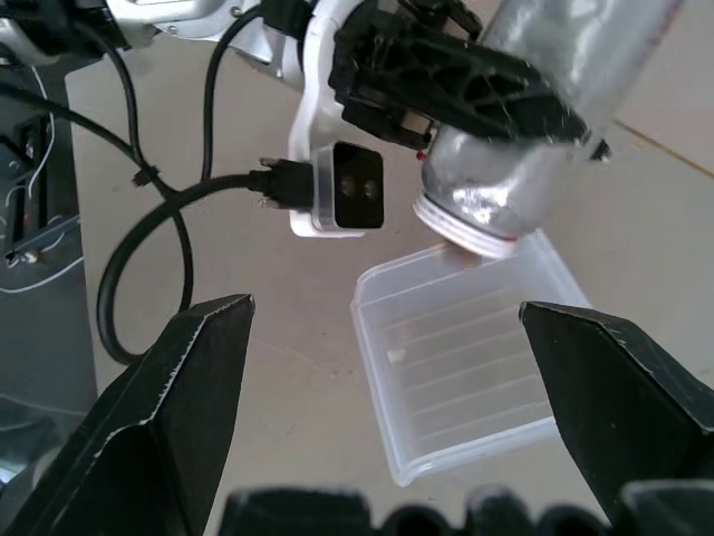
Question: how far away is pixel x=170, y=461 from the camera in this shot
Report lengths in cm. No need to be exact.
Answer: 6cm

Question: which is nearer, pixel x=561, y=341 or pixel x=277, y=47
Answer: Pixel x=561, y=341

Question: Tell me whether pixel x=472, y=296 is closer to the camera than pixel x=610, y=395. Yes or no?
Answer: No

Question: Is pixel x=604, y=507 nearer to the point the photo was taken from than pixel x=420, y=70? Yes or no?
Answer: Yes

